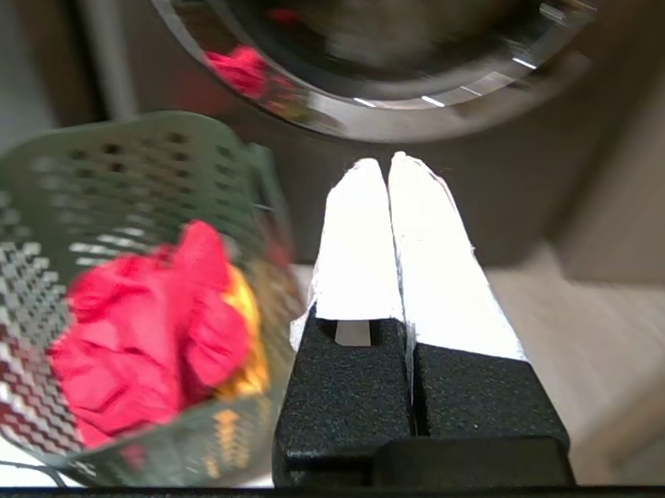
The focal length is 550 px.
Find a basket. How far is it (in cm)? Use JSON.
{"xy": [97, 189], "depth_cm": 69.4}
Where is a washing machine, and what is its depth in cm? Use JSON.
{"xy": [370, 23], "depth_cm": 58.3}
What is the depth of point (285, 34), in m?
0.593
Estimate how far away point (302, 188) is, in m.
0.761
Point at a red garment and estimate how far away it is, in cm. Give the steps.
Location: (153, 347)
Endpoints: (55, 373), (226, 303)
Apparent span = sqrt((226 - 55)^2 + (373 - 303)^2) = 185 px
Actual span ≈ 20.2 cm
Depth = focal length * actual span / apparent span = 550 * 20.2 / 185 = 60.1 cm
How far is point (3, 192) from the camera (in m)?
0.600
